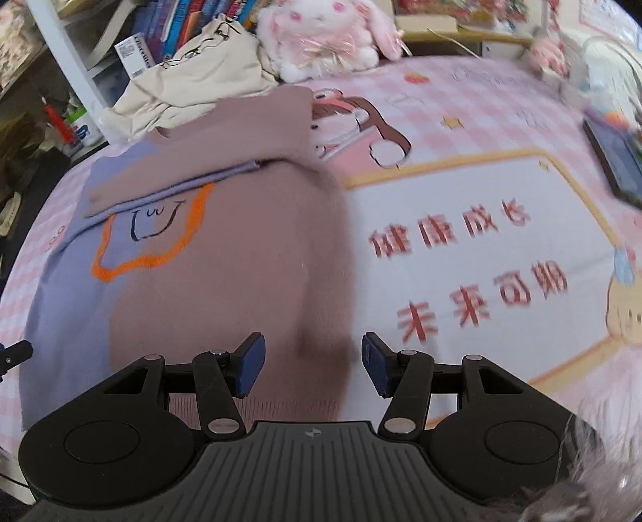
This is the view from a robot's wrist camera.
(1) Is the surface at (271, 77) nearer than 200 millimetres to the camera or not?
Solution: Nope
(2) Which is the far one, the surface at (429, 72) or the surface at (82, 153)?
Solution: The surface at (82, 153) is the farther one.
(3) How far from the camera would you say the surface at (324, 367) is?
Solution: Approximately 167 millimetres.
